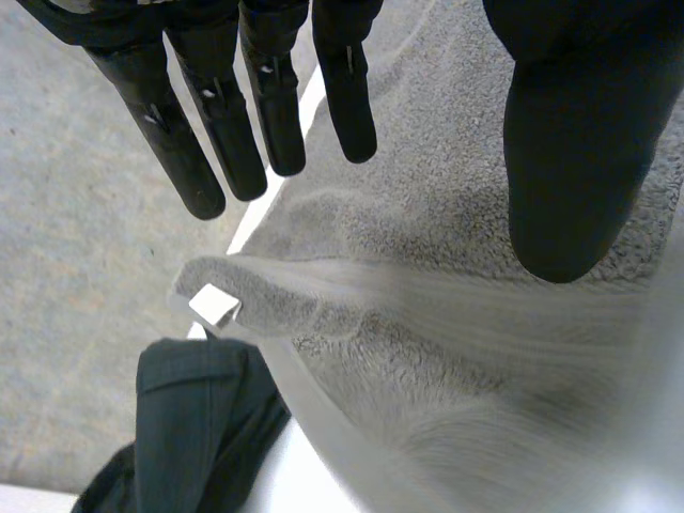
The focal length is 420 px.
Work out how far the spot at pixel (235, 352) is from the camera's viewpoint. Answer: 23.6 centimetres.
Estimate depth: the spot at pixel (168, 222). Answer: 63.7 centimetres.
Distance from the spot at pixel (133, 174) to the spot at pixel (139, 456)? Answer: 50.7 centimetres.
At what distance from the camera does the spot at pixel (127, 495) appear? Answer: 29.6 centimetres.
How far back from the lens is the spot at pixel (139, 456)? Answer: 20.5 centimetres.
Distance of the spot at pixel (127, 495) relative to the spot at pixel (83, 244)? Answer: 40.9 centimetres.
Compare the depth of the spot at pixel (176, 401) and the spot at pixel (133, 174); which is closer to the camera? Answer: The spot at pixel (176, 401).
